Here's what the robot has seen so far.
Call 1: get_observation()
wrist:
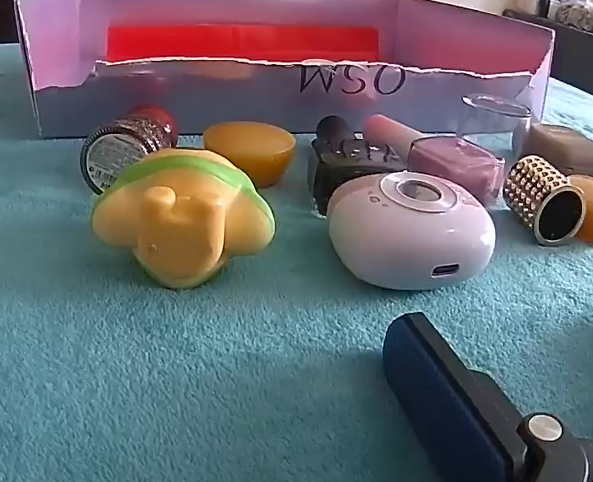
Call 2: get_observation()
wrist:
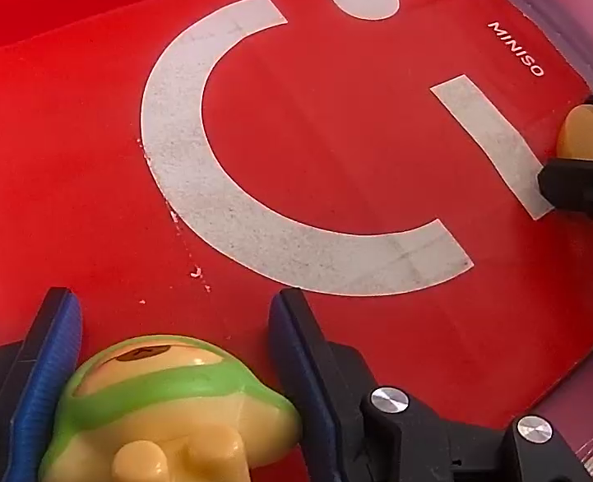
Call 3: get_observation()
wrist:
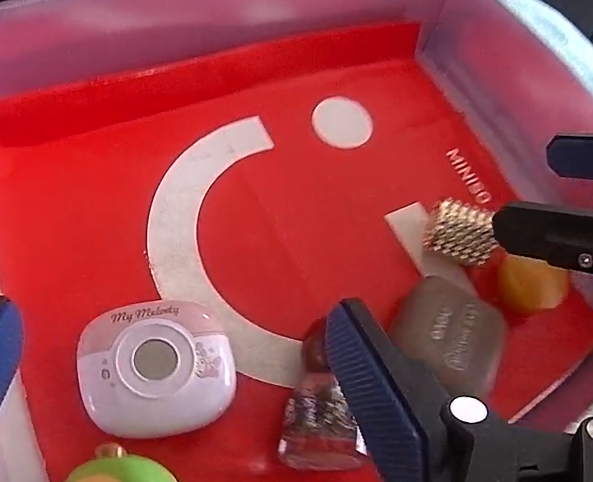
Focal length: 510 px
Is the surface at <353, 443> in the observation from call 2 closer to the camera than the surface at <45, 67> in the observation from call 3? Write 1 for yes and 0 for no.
1
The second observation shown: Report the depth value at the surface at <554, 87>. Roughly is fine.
roughly 20 centimetres
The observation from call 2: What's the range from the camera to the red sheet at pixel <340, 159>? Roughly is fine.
roughly 16 centimetres
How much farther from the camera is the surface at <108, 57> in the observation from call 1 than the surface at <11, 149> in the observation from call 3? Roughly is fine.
18 centimetres
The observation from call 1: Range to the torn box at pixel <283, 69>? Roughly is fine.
roughly 22 centimetres
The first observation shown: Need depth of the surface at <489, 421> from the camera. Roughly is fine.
roughly 8 centimetres
